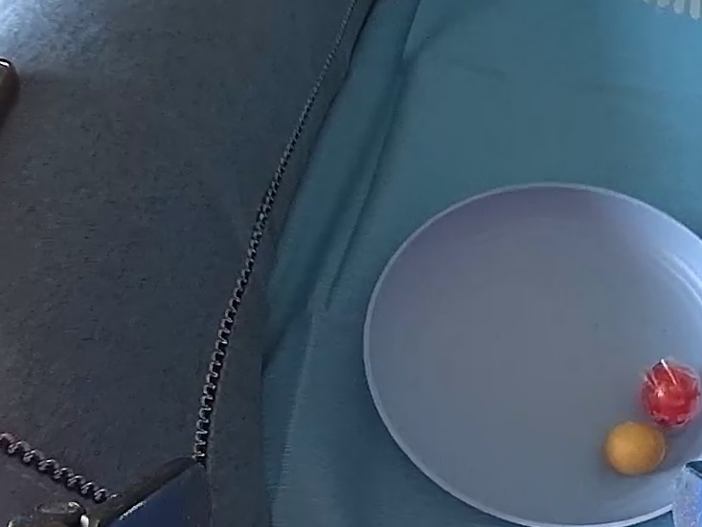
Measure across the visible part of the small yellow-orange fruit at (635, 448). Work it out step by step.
Actual size ≈ 2.9 cm
Edges: (602, 448), (667, 448)
Apparent size = 667 − 602 = 65 px
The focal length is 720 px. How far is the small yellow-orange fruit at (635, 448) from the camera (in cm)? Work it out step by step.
Distance from the camera = focal length × actual size ÷ apparent size = 720 × 2.9 ÷ 65 = 32.1 cm
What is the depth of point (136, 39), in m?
0.29
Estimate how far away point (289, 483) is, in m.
0.30
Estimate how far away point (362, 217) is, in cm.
40.3
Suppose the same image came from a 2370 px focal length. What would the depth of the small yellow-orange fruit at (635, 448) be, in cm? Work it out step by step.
Distance from the camera = focal length × actual size ÷ apparent size = 2370 × 2.9 ÷ 65 = 105.7 cm
